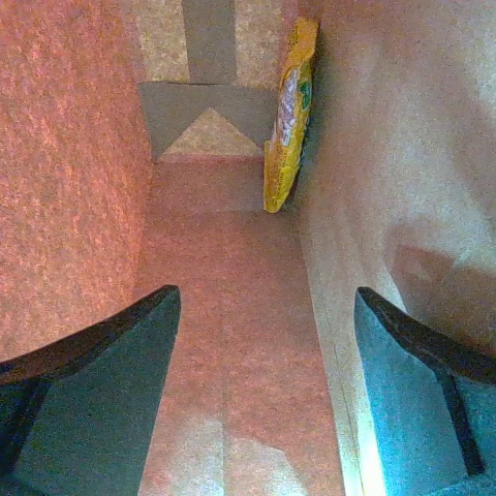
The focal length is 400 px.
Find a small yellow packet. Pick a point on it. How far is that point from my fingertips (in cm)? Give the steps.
Where the fingertips would meet: at (265, 298), depth ≈ 14.9 cm
Small yellow packet: at (282, 150), depth ≈ 25.2 cm
Forward = object depth - fingertip depth = 25.2 - 14.9 = 10.3 cm
Right of the fingertips ≈ 0.6 cm
Down from the fingertips ≈ -7.9 cm
Total distance = sqrt(forward^2 + right^2 + down^2) = sqrt(10.3^2 + 0.6^2 + (-7.9)^2) = 13.0 cm
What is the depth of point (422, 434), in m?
0.080
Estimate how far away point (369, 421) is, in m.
0.183
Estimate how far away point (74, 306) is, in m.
0.197
